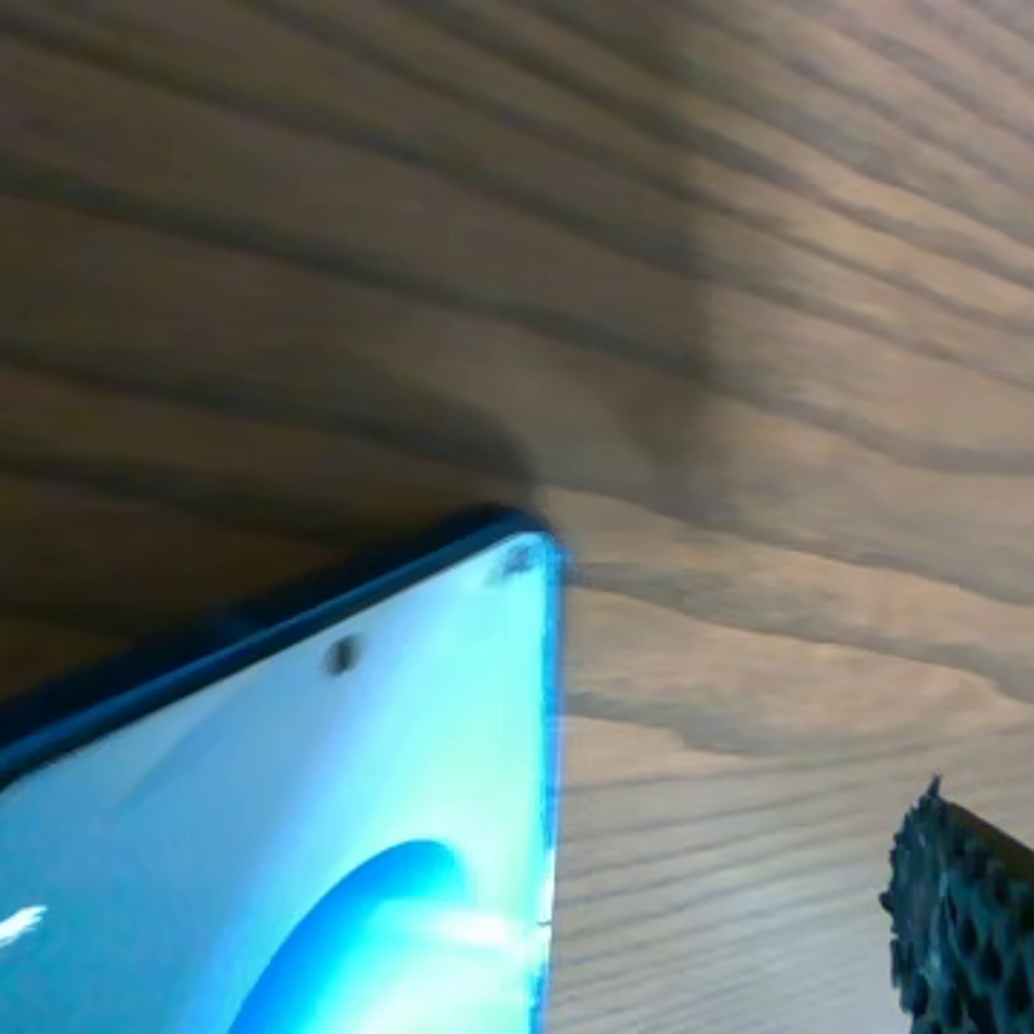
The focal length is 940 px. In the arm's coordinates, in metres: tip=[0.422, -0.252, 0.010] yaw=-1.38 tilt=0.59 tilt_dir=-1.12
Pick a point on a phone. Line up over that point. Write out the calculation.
Phone: at (222, 842)
Spot straight below the gripper: (460, 810)
Gap right in the picture ≈ -0.027 m
Gap up in the picture ≈ 0.009 m, after correcting for the viewing angle (in raw pixels, the point is below the landing spot)
Picture right, in the arm's axes = (cos(yaw), sin(yaw)) = (cos(-1.38), sin(-1.38)) = (0.190, -0.982)
Picture up, in the arm's axes = (-sin(yaw), cos(yaw)) = (0.982, 0.190)
Move = gap right × picture right + gap up × picture up = -0.027 × (0.190, -0.982) + 0.009 × (0.982, 0.190) = (0.004, 0.028) m
New position = tip + move = (0.422, -0.252) + (0.004, 0.028) = (0.426, -0.224) m
Length of the move = √(0.004² + 0.028²) = 0.028 m
Lined up to begin with (within 0.02 m)? 0.028 ≥ 0.02, so no
